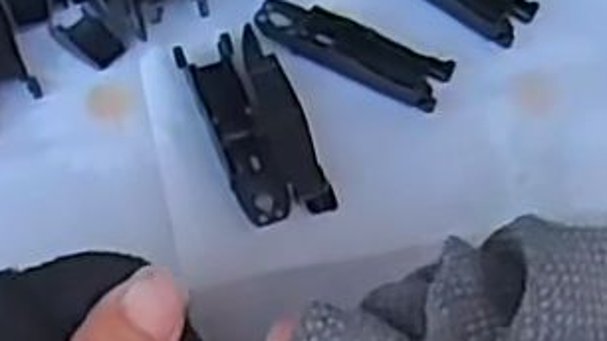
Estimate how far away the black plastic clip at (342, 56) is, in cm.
38.0
